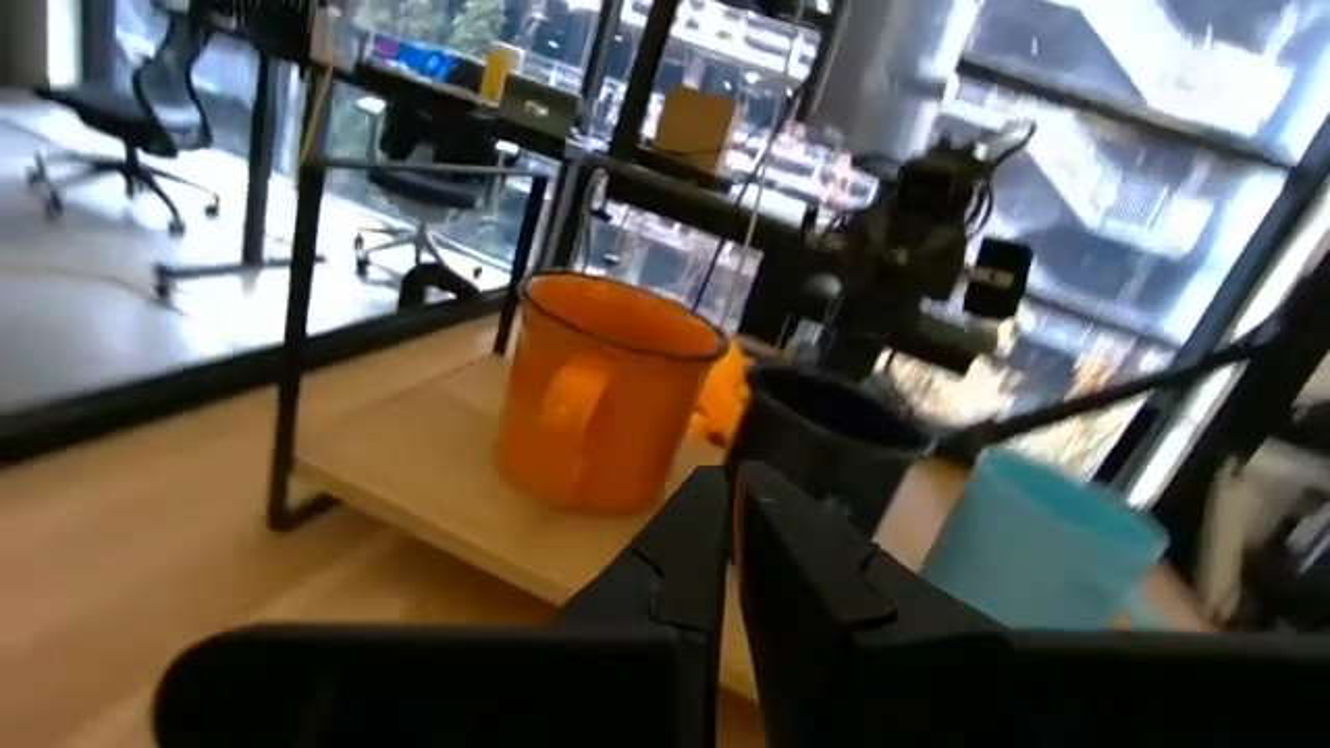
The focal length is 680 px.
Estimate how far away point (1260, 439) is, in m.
0.630
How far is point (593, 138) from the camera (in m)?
2.044
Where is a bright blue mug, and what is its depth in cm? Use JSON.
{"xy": [1046, 551], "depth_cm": 29.0}
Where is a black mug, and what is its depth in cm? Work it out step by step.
Location: (828, 435)
Endpoints: (744, 415), (903, 477)
Apparent span = sqrt((903 - 744)^2 + (477 - 415)^2) = 171 px
Physical span ≈ 7.9 cm
Depth = focal length * physical span / apparent span = 680 * 7.9 / 171 = 31.4 cm
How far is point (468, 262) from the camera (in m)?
3.571
